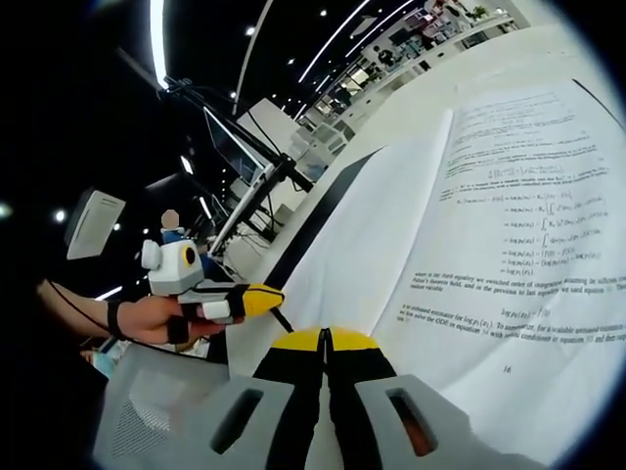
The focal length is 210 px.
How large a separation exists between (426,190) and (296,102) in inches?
229.15

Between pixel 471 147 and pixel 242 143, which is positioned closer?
pixel 471 147

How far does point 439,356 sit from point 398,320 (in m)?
0.033

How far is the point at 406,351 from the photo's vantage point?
0.081 m

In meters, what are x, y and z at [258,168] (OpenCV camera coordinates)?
(-0.154, -0.175, 0.475)

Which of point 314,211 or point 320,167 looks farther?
point 320,167

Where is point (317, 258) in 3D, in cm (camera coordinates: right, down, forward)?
(-0.4, 2.3, 24.2)

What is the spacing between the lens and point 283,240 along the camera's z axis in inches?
18.07

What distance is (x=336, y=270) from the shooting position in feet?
0.607

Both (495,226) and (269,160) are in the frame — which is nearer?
(495,226)

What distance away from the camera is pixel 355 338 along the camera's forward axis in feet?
0.309

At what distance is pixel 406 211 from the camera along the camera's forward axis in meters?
0.156

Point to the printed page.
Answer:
(528, 245)

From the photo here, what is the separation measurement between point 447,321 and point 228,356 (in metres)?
0.334

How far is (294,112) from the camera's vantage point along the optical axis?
4.713 metres

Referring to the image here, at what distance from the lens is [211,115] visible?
1.278 ft

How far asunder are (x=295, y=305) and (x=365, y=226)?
0.106m

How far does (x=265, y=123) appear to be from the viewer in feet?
13.437
